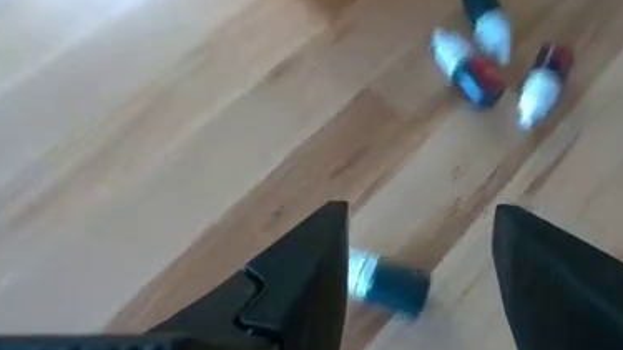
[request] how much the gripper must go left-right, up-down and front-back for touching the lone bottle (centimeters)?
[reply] left: 0.8 cm, down: 7.8 cm, forward: 9.3 cm
